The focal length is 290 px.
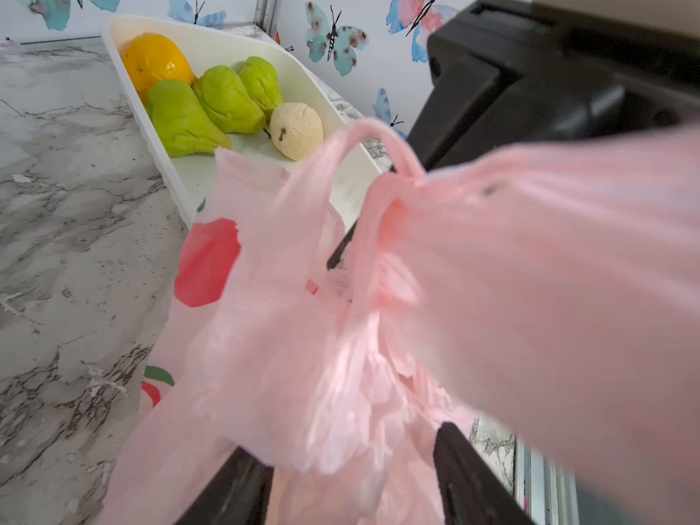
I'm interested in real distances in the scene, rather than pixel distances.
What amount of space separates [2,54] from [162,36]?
0.518 feet

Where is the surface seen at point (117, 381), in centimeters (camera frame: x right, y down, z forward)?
(-17.2, 8.2, 21.6)

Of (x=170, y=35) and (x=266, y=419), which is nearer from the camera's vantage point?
(x=266, y=419)

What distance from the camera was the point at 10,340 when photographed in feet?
0.663

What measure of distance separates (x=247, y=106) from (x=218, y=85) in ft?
0.127

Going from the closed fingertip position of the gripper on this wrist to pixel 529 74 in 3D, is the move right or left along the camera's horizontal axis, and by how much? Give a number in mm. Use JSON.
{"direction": "right", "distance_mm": 42}

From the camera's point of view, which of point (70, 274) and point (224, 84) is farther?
point (224, 84)

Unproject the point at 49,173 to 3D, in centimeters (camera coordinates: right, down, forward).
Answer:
(-27.7, -7.7, 27.3)

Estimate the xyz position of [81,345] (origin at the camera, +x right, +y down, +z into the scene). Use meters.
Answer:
(-0.200, 0.058, 0.218)

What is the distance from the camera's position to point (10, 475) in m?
0.172

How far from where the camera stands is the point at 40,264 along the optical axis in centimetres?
23.3

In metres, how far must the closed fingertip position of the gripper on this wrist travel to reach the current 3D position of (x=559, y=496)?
0.405

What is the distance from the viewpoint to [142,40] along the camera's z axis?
324 millimetres

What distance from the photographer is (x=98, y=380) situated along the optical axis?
21.2cm

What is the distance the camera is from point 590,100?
62 millimetres

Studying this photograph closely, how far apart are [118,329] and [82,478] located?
94 millimetres

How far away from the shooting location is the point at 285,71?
45.5 centimetres

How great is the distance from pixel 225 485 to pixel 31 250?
11.36 inches

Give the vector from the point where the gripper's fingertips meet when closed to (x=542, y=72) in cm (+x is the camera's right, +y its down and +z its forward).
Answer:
(4.4, -9.3, -2.6)

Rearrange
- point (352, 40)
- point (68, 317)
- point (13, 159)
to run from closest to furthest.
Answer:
point (68, 317), point (13, 159), point (352, 40)

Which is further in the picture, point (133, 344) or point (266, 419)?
point (133, 344)

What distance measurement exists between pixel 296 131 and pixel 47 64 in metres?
0.280

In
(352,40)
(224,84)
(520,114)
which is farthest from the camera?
(352,40)

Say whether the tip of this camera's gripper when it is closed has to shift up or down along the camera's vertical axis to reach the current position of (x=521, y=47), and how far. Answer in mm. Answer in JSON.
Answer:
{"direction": "up", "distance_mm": 102}

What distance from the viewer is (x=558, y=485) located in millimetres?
349

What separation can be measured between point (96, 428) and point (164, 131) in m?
0.254

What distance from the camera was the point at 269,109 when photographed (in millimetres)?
428
